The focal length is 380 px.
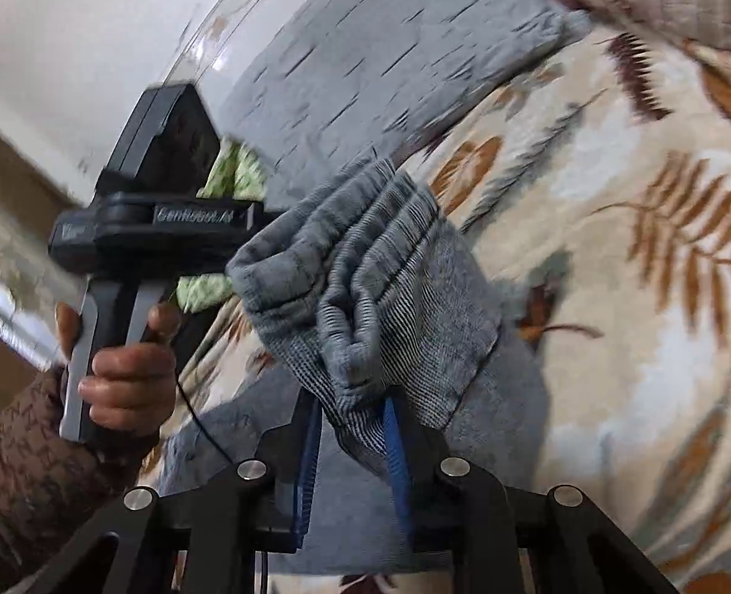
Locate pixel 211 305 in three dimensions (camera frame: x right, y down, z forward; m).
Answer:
(-0.368, 0.020, 0.856)

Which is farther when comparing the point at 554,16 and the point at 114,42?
the point at 114,42

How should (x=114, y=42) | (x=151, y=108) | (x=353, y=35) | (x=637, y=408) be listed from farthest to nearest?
(x=114, y=42) > (x=353, y=35) > (x=151, y=108) > (x=637, y=408)

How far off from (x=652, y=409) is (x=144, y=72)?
1310 mm

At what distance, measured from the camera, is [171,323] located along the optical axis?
0.189 meters

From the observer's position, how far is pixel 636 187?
0.213 meters

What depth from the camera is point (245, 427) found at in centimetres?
38.0

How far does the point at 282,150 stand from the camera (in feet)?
2.040

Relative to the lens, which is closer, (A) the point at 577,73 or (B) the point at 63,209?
(A) the point at 577,73

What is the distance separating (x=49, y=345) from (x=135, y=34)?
0.968 m

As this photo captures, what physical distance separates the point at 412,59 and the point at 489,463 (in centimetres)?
57.3

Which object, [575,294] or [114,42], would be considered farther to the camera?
[114,42]

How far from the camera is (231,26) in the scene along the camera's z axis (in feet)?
2.564

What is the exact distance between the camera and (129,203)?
14.3 centimetres

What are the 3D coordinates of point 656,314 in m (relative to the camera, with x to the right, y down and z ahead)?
(0.154, 0.009, 0.158)

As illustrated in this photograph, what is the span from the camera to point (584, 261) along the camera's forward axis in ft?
0.731

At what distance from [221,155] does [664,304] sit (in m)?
0.852

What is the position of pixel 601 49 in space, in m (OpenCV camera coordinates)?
(0.307, -0.314, 0.337)

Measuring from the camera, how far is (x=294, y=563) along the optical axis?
8.91 inches

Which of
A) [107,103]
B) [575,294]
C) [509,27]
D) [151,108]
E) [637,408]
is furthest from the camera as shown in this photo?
[107,103]

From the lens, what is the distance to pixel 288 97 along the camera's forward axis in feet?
1.976

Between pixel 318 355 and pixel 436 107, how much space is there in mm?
539

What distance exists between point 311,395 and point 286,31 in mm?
693
